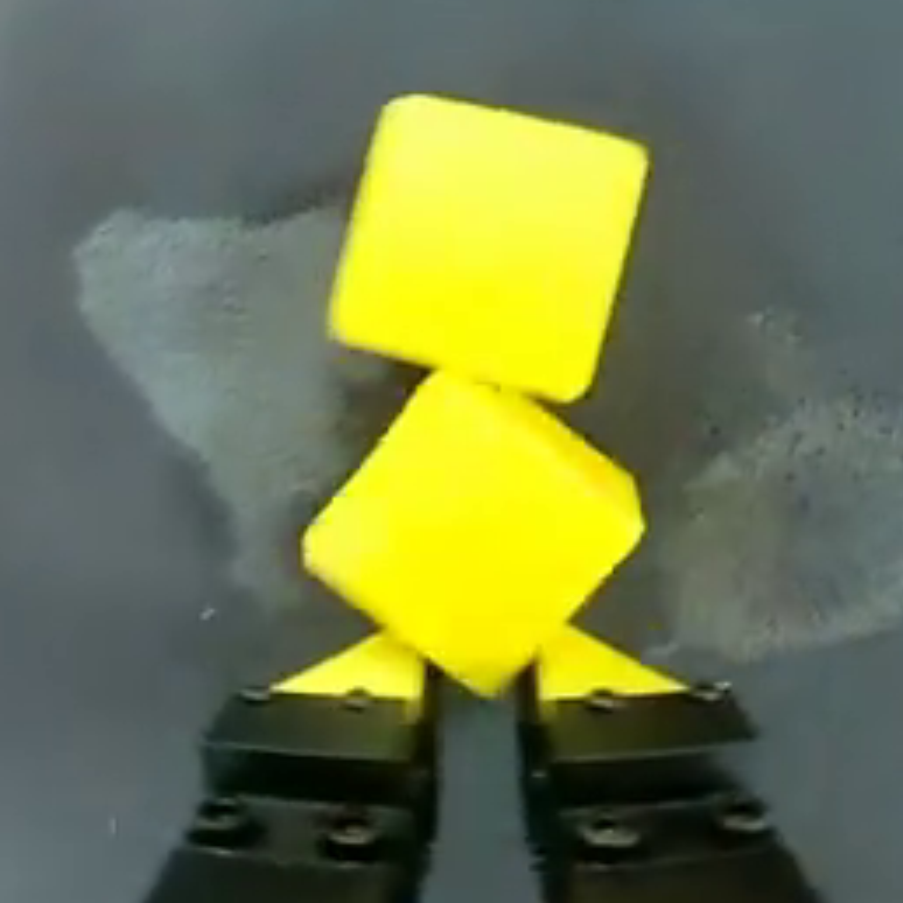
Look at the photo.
Before the grasp: does the yellow cube located at (488, 243) fit within a 60 mm grip aperture?
=> Yes.
What's the distance from my viewpoint to the yellow cube located at (488, 243)? [mm]
=> 84
